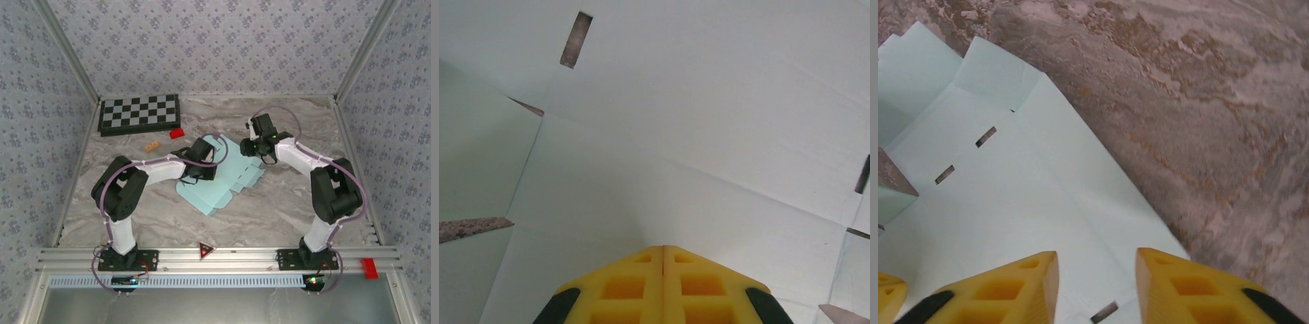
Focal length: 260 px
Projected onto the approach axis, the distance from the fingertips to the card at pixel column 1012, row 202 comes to 9.0 cm.
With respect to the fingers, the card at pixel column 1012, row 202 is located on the left.
